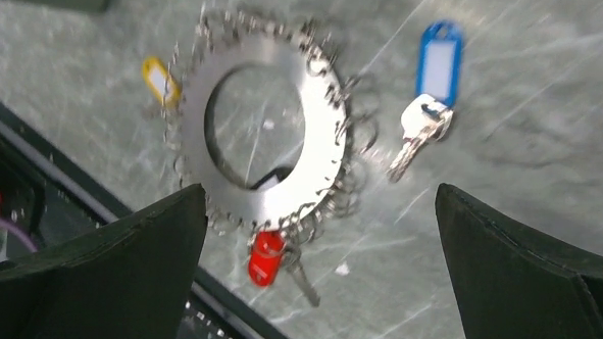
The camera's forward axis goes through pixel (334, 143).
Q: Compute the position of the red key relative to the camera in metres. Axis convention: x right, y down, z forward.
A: (-0.049, 0.086, 0.282)
